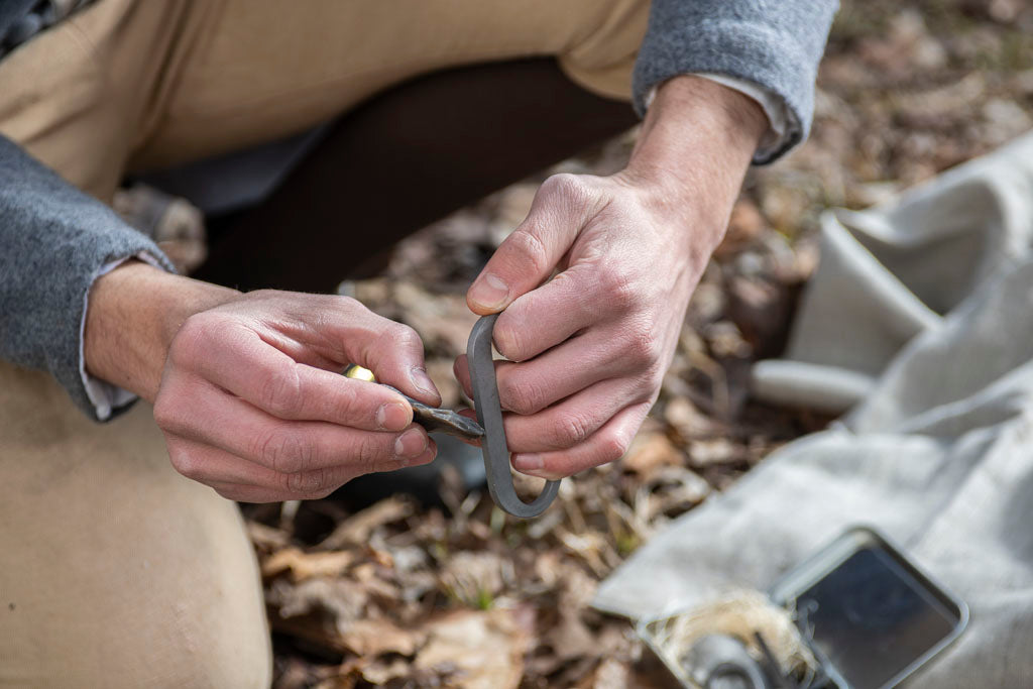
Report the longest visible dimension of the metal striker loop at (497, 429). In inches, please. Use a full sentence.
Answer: The real-world length of the metal striker loop at (497, 429) comes to approximately 3.1 in.
